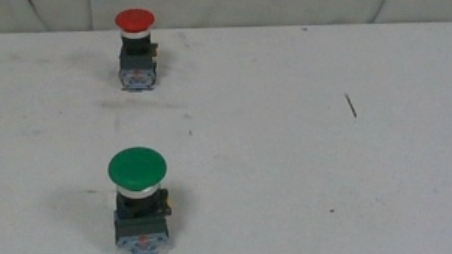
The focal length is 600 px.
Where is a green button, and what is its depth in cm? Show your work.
Location: (137, 168)
Opposite edges: (109, 168), (166, 168)
Apparent size = 166 − 109 = 57 px
Real size ≈ 3.6 cm
Distance = focal length × real size / apparent size = 600 × 3.6 / 57 = 37.9 cm
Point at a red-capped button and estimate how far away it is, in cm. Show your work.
Location: (132, 21)
Opposite edges: (115, 21), (154, 21)
Apparent size = 154 − 115 = 39 px
Real size ≈ 3.7 cm
Distance = focal length × real size / apparent size = 600 × 3.7 / 39 = 56.9 cm
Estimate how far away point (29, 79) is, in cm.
62.0
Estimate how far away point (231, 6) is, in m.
0.686
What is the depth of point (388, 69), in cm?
61.8
